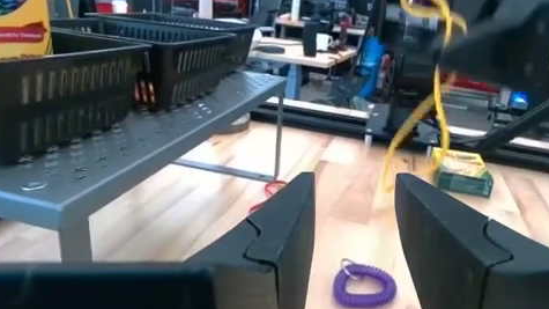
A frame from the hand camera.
1. Give the fingertip-relative position of the yellow-green crayon box seen at [0, 23], gripper frame. (Unit: cm) Answer in JSON. Count right and down and forward as positive.
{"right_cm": -19.9, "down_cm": -3.8, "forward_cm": 12.6}
2. Give the sideways, vertical and forward/back distances from the fingertips to the purple coil seen at [370, 301]. (Unit: cm) Answer in JSON. Use signs: + is right and down and forward.
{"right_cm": 2.7, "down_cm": 17.9, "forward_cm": 13.8}
